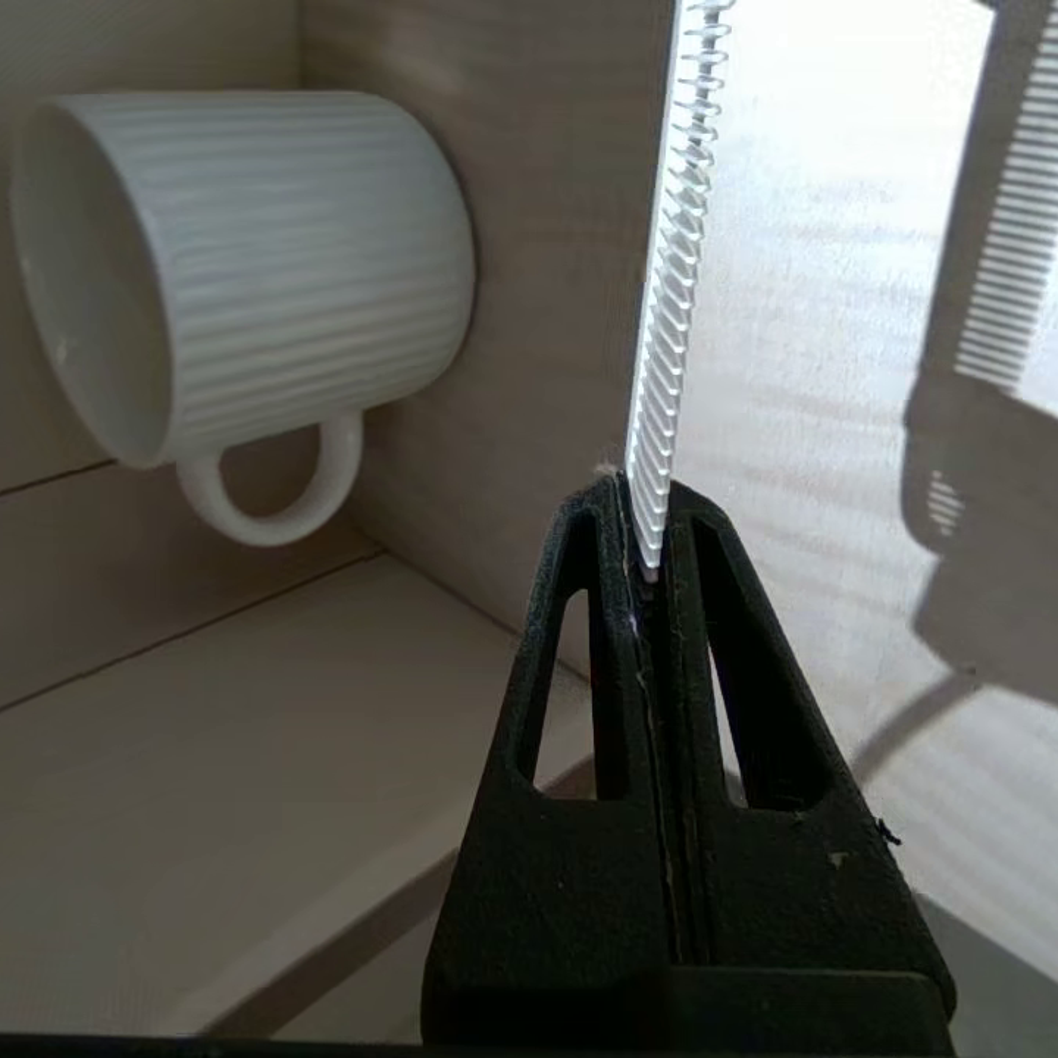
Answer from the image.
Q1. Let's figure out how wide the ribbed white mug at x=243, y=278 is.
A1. 0.12 metres

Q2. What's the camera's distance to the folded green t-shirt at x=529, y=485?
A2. Not in frame

